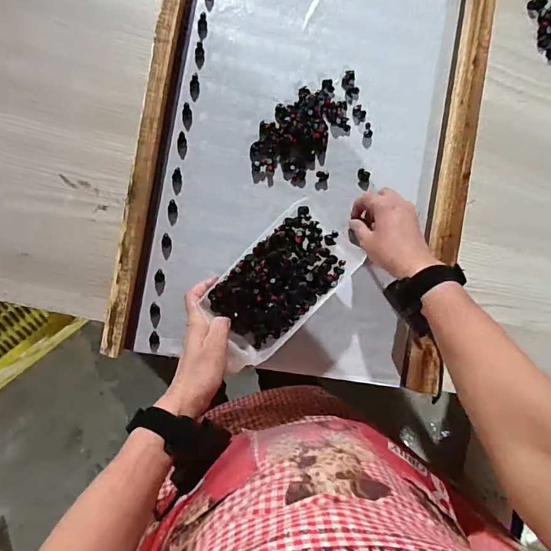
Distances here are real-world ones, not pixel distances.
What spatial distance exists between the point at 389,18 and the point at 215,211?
34.2 centimetres

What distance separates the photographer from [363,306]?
1.769 ft

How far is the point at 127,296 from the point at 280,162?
0.244 metres

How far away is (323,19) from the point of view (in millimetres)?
544

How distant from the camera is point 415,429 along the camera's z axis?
50.50 inches

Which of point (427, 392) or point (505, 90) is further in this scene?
point (505, 90)

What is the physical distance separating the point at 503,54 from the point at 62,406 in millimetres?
1248

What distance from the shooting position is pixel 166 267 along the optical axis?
1.674ft

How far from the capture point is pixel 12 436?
1104 mm

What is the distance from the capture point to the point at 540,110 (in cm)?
60.0

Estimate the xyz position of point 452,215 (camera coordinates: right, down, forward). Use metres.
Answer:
(0.221, -0.075, 0.532)

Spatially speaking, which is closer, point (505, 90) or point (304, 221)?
point (304, 221)

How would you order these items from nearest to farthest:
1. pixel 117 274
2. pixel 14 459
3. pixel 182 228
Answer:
1. pixel 117 274
2. pixel 182 228
3. pixel 14 459

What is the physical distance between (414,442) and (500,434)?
3.502ft

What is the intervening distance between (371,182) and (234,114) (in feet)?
0.633

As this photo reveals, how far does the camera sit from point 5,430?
3.592ft

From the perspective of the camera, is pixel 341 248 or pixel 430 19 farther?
pixel 430 19

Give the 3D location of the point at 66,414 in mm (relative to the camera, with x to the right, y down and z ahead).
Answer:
(-574, 381, 1155)

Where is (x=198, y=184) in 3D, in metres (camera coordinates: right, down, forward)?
(-0.094, -0.110, 0.518)

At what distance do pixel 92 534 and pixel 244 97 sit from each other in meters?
0.475

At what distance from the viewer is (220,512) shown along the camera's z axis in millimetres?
340

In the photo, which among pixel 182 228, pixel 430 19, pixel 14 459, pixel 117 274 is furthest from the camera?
pixel 14 459

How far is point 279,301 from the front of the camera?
476 mm
